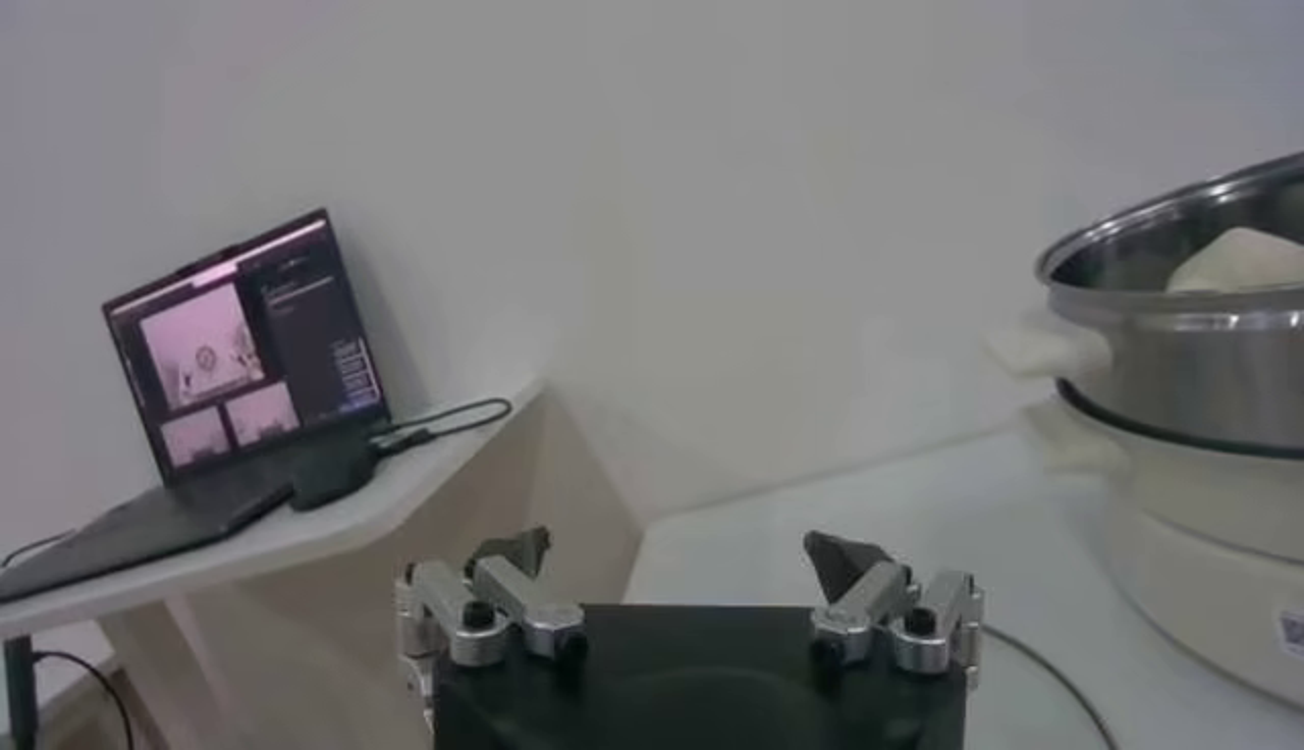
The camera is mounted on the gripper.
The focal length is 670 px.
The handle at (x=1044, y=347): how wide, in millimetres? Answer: 64 millimetres.
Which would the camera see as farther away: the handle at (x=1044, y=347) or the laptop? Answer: The laptop.
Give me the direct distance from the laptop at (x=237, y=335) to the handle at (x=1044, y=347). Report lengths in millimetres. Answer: 818 millimetres.
